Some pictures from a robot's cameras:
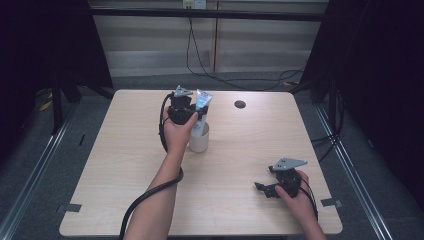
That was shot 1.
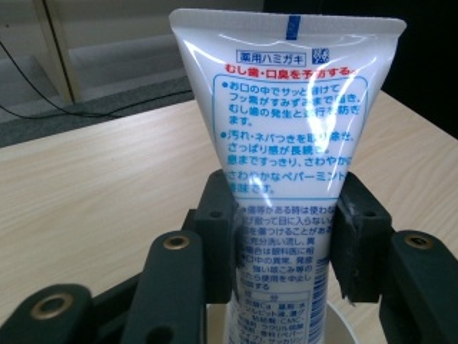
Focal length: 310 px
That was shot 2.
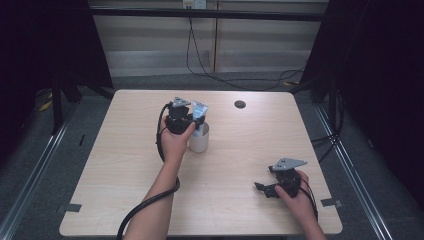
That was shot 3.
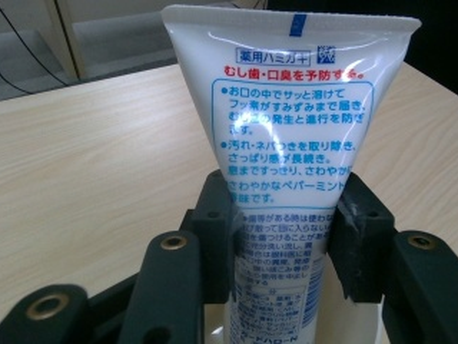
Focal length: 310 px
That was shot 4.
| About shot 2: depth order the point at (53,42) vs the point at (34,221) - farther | the point at (53,42) |
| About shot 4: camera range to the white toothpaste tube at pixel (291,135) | 0.07 m |
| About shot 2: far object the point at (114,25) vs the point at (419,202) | the point at (114,25) |
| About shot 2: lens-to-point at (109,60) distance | 1.73 m |
